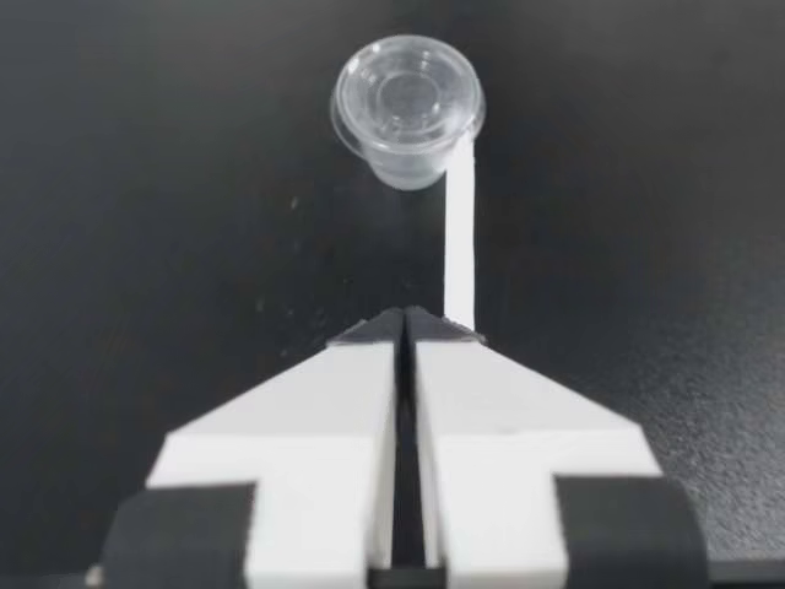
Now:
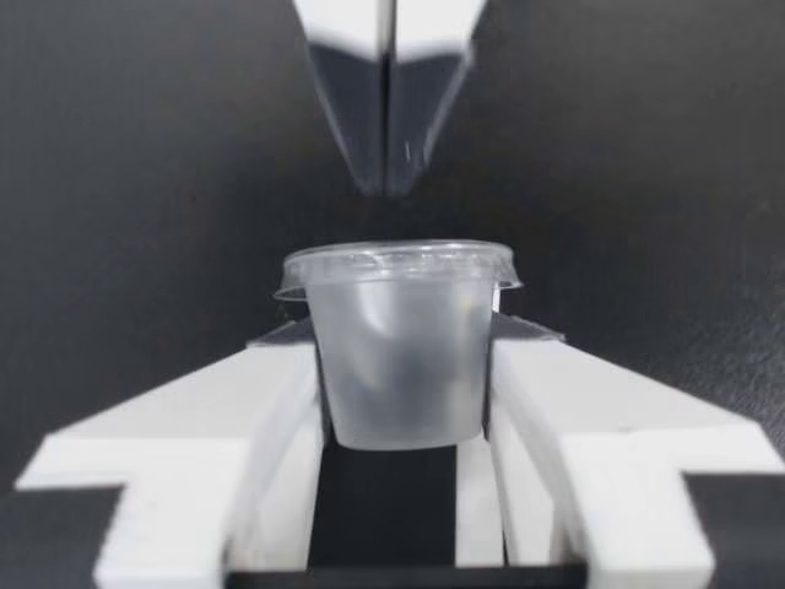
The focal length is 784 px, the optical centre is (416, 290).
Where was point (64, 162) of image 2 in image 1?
[195, 44]
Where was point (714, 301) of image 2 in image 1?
[610, 126]
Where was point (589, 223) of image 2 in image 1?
[533, 80]
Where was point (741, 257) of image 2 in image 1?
[629, 100]
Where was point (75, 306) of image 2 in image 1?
[208, 128]
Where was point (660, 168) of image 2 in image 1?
[581, 47]
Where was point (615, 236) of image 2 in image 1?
[549, 88]
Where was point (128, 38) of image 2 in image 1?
out of view
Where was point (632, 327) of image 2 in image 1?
[558, 140]
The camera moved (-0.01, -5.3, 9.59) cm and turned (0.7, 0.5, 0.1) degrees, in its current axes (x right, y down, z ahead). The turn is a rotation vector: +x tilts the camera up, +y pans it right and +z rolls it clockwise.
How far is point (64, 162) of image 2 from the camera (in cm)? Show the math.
In image 1: (195, 44)
Lens distortion: small
With the camera's turn undone = (195, 44) rotated by (-0.7, -0.5, -0.1) degrees = (188, 54)
Disparity in x = 188 − 64 = 124 px
Pixels from centre = 188 − 416 = -228 px
Depth = (focal length × move right − pixels from centre × move ahead) / disparity = (784 × (-0.01) − (-228) × 9.59) / 124 = (-7.84 − (-2186.52)) / 124 = 2178.68 / 124 = 17.6 cm
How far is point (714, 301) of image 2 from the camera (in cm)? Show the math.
In image 1: (610, 126)
Lens distortion: small
With the camera's turn undone = (610, 126) rotated by (-0.7, -0.5, -0.1) degrees = (602, 136)
Disparity in y = 136 − 301 = -165 px
Pixels from centre = 136 − 290 = -154 px
Depth = (focal length × move down − pixels from centre × move ahead) / disparity = (784 × (-5.3) − (-154) × 9.59) / (-165) = (-4155.2 − (-1476.86)) / (-165) = -2678.34 / (-165) = 16.2 cm
